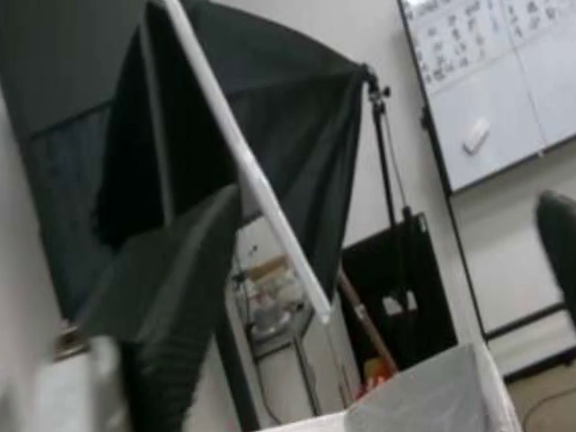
The distance from the camera to pixel [524, 274] is 2.53 m.
The distance from the camera to pixel [168, 89] is 1.09 m.
The distance from the camera to pixel [272, 45] is 1.20 m.
The distance from the camera to pixel [403, 127] is 2.52 m.
The distance from the camera to pixel [539, 41] is 2.12 m.
The distance from the camera to pixel [348, 300] is 2.65 m.
